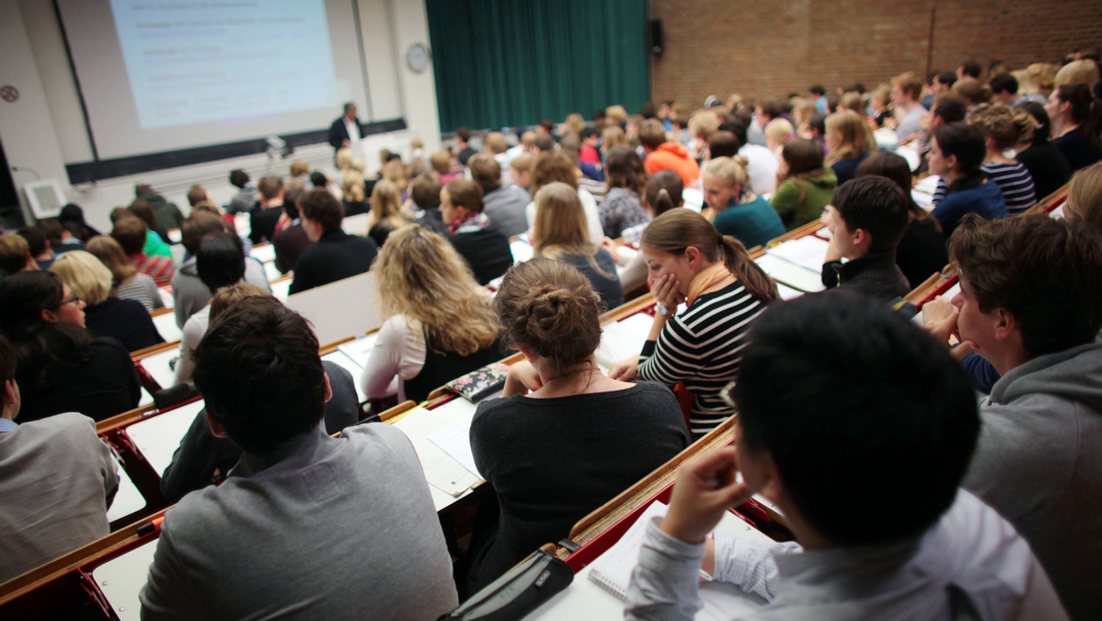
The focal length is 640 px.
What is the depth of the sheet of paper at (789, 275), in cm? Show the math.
Opposite edges: (754, 260), (825, 287)
True span: about 33.0 cm
Span in pixels = sqrt((825 - 754)^2 + (287 - 260)^2) = 76 px
Distance = focal length * true span / span in pixels = 640 * 33.0 / 76 = 277.9 cm
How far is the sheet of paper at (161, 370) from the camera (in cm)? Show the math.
Opposite edges: (138, 362), (180, 348)
True span: about 18.7 cm
Span in pixels = sqrt((180 - 138)^2 + (362 - 348)^2) = 44 px
Distance = focal length * true span / span in pixels = 640 * 18.7 / 44 = 272.0 cm
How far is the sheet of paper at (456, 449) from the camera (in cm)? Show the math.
Opposite edges: (467, 419), (479, 479)
True span: about 17.0 cm
Span in pixels = sqrt((479 - 467)^2 + (479 - 419)^2) = 61 px
Distance = focal length * true span / span in pixels = 640 * 17.0 / 61 = 178.4 cm
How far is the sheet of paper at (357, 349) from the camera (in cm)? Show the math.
Opposite edges: (376, 332), (353, 361)
True span: about 15.2 cm
Span in pixels = sqrt((376 - 353)^2 + (361 - 332)^2) = 37 px
Distance = focal length * true span / span in pixels = 640 * 15.2 / 37 = 262.9 cm
